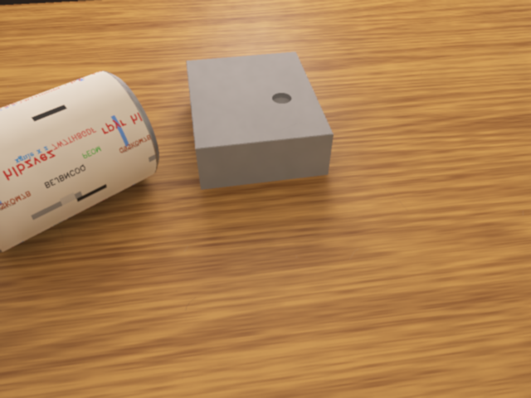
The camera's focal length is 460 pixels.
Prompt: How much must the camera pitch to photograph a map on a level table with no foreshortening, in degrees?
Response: 44°.

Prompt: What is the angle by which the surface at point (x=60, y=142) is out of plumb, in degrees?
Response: 46°.

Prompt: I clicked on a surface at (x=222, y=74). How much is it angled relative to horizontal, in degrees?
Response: 0°.

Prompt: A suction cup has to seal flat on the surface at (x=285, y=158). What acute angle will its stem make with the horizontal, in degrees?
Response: 0°.

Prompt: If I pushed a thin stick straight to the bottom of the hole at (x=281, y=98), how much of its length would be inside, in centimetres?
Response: 0.4 cm.

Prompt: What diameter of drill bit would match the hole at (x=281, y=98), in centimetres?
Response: 1.4 cm.

